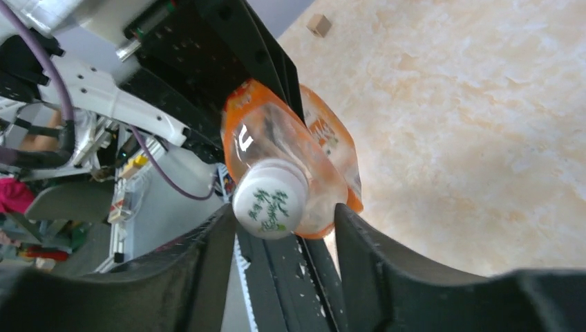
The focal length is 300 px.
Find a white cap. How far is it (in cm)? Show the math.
Position in the image: (271, 194)
Endpoints: (260, 237), (280, 159)
Size in the image = √((280 − 260)² + (237 − 159)²) = 81 px
Real size ≈ 3.4 cm
Depth = focal length × real size ÷ size in the image = 300 × 3.4 ÷ 81 = 12.6 cm
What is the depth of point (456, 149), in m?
0.360
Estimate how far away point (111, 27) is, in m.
0.158
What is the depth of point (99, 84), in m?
0.420
